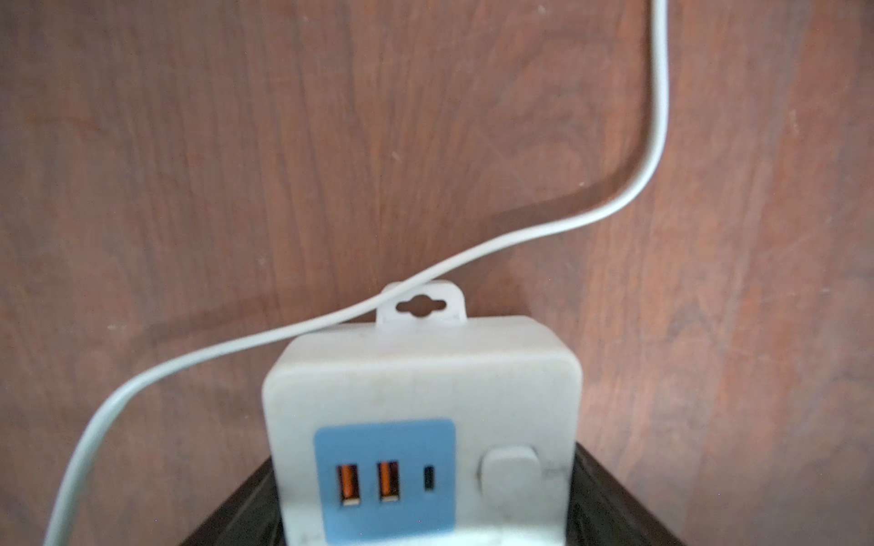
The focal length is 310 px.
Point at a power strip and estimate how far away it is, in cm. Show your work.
Position in the image: (420, 416)
Edge pixels: (264, 414), (577, 412)
Span in the image = √((577 - 264)² + (414 - 412)²) = 313 px
Actual span ≈ 6.9 cm
Distance = focal length × actual span / span in the image = 310 × 6.9 / 313 = 6.8 cm
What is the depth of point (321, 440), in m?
0.065
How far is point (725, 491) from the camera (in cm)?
12.5
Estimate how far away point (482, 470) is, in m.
0.067
